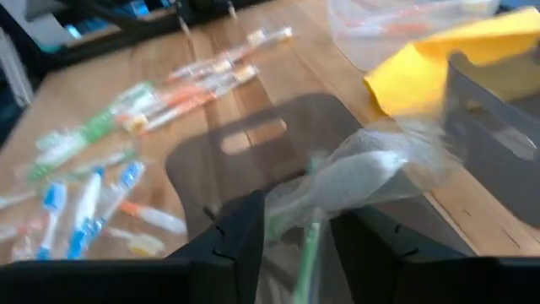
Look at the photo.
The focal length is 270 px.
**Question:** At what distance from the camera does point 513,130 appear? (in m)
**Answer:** The camera is 0.177 m from point 513,130.

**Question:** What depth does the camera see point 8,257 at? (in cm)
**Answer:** 26.8 cm, roughly.

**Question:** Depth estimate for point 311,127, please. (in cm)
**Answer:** 22.7 cm or so.

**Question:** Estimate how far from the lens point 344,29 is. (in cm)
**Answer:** 42.2 cm, roughly.

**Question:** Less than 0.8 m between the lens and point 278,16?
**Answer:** yes

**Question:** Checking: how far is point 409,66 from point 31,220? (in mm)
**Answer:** Looks like 451 mm.

